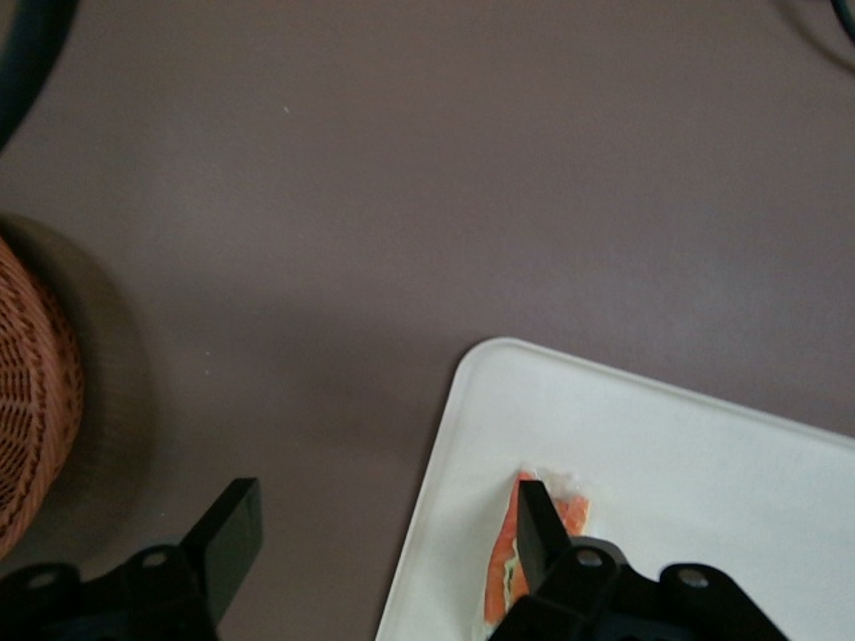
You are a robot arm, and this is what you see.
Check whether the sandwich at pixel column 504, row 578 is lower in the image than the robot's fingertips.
yes

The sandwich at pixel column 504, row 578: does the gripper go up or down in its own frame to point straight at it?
down

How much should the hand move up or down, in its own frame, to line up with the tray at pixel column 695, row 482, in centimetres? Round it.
down: 8

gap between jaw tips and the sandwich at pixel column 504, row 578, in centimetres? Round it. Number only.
21

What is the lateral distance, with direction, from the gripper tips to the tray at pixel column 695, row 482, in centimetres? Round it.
right: 19

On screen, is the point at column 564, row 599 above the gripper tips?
no

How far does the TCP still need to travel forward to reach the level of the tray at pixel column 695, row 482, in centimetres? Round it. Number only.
17

